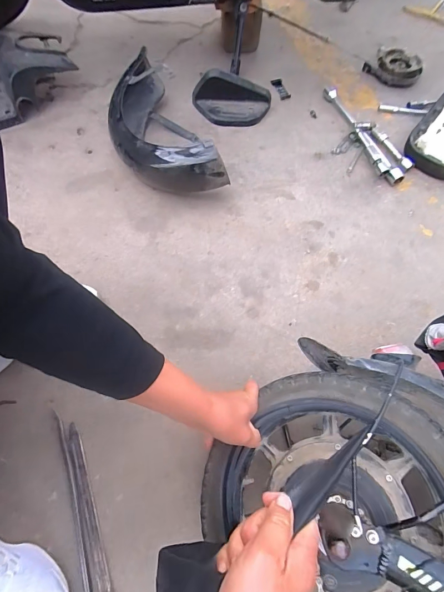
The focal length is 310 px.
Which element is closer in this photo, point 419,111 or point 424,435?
point 424,435

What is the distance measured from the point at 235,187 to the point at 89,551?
71.7 cm

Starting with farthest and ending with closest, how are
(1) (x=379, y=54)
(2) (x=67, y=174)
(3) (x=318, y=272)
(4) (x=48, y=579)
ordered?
(1) (x=379, y=54) → (2) (x=67, y=174) → (3) (x=318, y=272) → (4) (x=48, y=579)

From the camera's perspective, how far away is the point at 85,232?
681 mm

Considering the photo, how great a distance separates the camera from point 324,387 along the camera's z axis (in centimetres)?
41.2

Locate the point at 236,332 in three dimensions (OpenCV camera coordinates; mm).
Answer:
(28, 71, 601)

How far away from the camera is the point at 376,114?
838 mm

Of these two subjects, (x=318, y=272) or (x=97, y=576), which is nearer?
(x=97, y=576)

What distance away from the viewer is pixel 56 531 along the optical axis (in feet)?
1.559

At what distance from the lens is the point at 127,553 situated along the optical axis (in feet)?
1.507

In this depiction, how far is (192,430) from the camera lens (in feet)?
1.765

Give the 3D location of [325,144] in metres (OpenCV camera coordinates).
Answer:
(0.261, -0.382, 0.792)

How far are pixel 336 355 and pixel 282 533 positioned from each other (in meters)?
0.236

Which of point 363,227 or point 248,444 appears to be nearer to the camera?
point 248,444

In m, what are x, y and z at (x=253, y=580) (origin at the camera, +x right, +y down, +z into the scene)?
(0.022, 0.195, 0.216)

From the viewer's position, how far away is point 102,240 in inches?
26.40

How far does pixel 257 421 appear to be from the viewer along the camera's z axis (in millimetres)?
413

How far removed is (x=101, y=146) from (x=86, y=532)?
0.773 meters

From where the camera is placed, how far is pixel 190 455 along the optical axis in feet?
1.707

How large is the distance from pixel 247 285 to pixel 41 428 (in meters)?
0.445

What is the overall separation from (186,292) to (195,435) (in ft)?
0.861

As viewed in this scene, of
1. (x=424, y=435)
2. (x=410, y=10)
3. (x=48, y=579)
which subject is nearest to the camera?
(x=424, y=435)

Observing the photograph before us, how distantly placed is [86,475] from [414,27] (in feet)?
5.173
